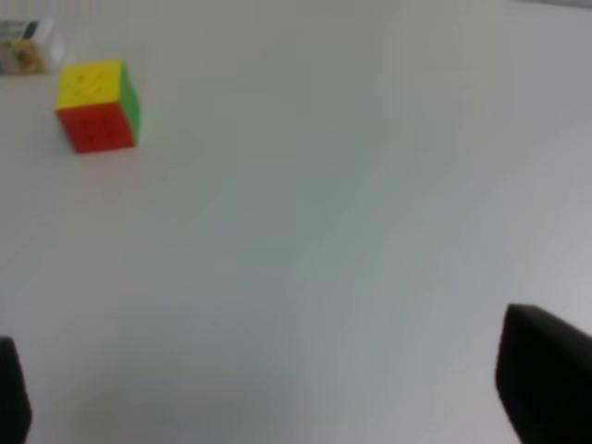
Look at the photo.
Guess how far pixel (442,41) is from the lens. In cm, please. Relative to the camera, pixel (442,41) sits at a depth of 57.8 cm.
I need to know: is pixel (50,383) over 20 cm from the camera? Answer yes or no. Yes
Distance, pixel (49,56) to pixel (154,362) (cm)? The distance of pixel (49,56) from pixel (154,362) is about 34.7 cm.
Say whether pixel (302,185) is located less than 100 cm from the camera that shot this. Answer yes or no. Yes
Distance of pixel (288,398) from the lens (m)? Seen from the camera, pixel (288,398) lies at a depth of 0.387 m.
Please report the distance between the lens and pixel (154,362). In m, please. Seen from the camera, pixel (154,362) lies at a depth of 0.407 m.
